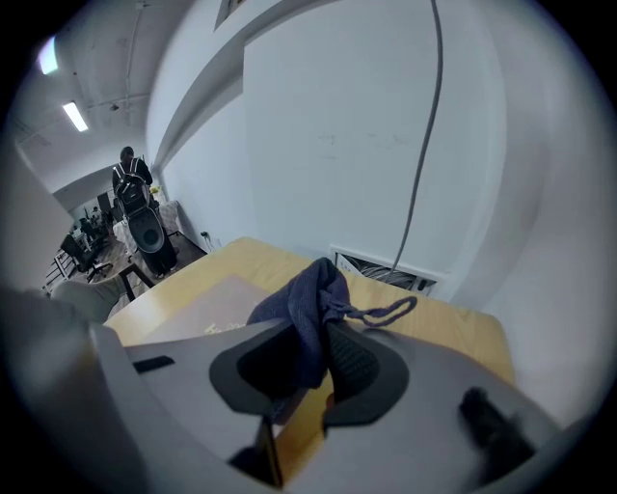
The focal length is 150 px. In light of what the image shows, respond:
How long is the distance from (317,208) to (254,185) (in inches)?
11.16

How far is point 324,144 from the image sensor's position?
0.312 meters

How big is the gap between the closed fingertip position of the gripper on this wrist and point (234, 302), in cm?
14.7

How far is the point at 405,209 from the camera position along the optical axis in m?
0.282

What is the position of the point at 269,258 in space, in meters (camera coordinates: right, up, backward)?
(-0.086, -0.025, -0.304)

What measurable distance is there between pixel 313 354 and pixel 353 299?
0.446 feet

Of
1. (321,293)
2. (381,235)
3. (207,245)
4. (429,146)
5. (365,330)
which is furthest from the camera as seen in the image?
(207,245)

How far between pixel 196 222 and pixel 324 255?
69.65 inches

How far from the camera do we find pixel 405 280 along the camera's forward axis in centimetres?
34.9

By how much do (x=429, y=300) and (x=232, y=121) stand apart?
0.998 m

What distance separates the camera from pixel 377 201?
309 mm

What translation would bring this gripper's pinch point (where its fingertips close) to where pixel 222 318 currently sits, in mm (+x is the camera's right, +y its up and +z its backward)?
(-116, -49, -67)

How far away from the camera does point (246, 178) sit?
67.2 centimetres

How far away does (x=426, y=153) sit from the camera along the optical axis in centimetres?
20.9

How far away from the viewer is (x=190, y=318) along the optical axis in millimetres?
166

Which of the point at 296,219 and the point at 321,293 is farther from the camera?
the point at 296,219

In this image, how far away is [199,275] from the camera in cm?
24.9

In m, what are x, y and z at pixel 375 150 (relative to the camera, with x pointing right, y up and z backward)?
(0.140, 0.203, -0.262)

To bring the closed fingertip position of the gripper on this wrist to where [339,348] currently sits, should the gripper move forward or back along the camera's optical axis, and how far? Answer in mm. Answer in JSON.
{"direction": "back", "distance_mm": 27}

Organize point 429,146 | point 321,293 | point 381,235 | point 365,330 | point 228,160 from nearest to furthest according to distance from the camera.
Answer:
point 365,330 < point 321,293 < point 429,146 < point 381,235 < point 228,160

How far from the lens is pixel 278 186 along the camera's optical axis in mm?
451

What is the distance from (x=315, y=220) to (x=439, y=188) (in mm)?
320

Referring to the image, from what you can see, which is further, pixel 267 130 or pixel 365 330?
pixel 267 130

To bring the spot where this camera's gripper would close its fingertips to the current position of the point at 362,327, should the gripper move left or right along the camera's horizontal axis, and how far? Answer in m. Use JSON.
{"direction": "right", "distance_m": 0.040}

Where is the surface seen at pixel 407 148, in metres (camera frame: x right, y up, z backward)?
(0.194, 0.196, -0.225)

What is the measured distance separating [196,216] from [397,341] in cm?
193.2

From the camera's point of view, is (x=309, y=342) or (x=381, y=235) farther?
(x=381, y=235)
